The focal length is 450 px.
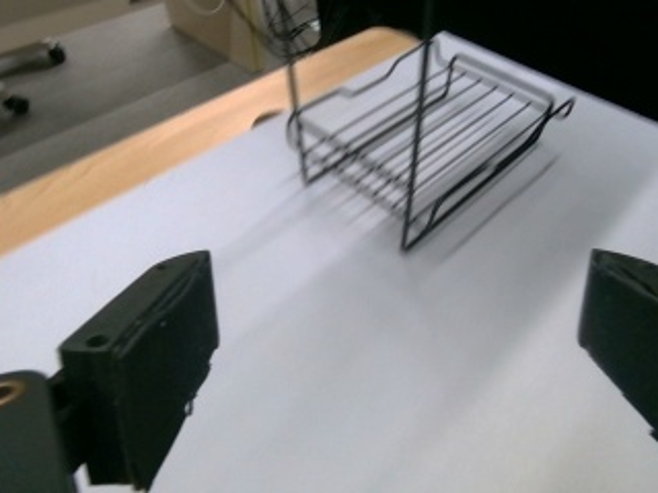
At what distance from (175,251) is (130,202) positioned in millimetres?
70

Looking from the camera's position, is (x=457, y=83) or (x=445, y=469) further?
(x=457, y=83)

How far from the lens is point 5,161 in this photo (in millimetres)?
1381

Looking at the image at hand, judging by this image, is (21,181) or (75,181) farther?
(21,181)

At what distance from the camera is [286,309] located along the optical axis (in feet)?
0.970

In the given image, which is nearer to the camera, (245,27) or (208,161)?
(208,161)

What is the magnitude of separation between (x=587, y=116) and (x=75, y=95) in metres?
1.681

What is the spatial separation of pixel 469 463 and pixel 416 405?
0.131ft

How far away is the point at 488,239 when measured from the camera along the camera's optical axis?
0.330 metres

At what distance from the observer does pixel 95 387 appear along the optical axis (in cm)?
6.4

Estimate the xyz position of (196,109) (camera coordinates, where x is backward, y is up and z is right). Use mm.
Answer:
(-477, 144, -139)

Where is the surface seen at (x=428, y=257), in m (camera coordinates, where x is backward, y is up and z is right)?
(-0.320, -0.008, 0.072)

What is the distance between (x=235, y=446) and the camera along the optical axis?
0.240 m

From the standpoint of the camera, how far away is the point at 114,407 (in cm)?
6.4

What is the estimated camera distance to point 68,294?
307 millimetres

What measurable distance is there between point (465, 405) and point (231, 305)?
159 millimetres

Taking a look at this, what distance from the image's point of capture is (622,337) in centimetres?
7.9
